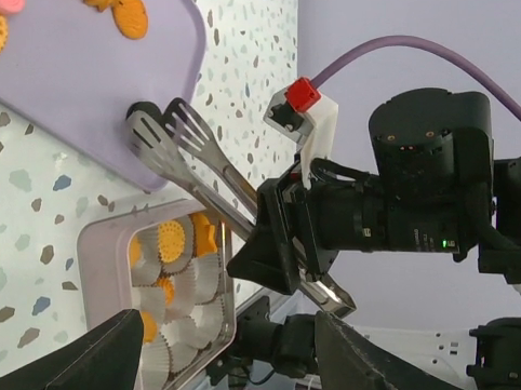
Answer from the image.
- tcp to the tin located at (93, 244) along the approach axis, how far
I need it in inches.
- approximately 6.5 inches
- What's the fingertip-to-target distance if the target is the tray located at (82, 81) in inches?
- approximately 11.6 inches
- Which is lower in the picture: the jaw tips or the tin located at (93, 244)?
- the jaw tips
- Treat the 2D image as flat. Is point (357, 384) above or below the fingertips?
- below
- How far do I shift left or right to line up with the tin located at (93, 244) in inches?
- 5.0 inches left
